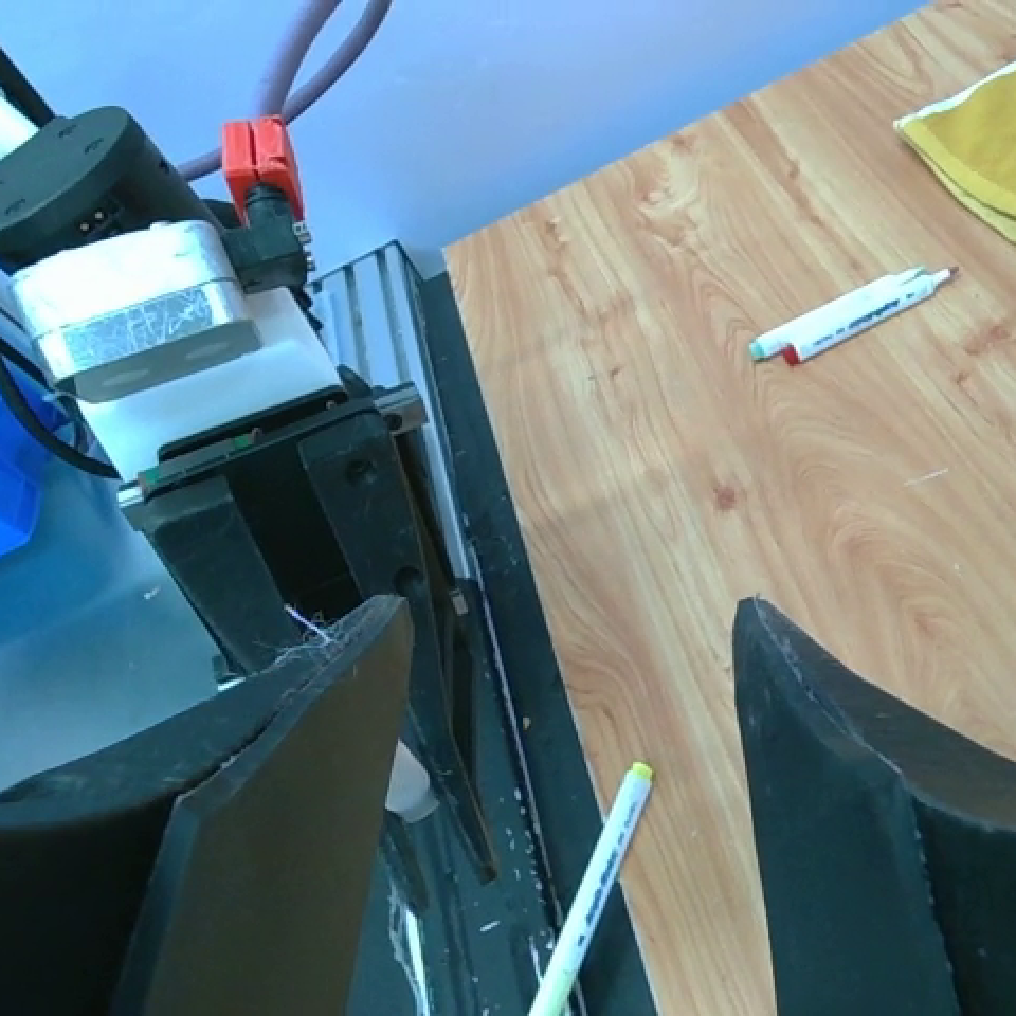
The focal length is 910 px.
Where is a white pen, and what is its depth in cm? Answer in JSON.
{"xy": [811, 343], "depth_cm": 52.8}
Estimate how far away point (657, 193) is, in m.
0.67
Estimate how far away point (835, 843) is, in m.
0.08
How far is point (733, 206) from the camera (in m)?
0.63
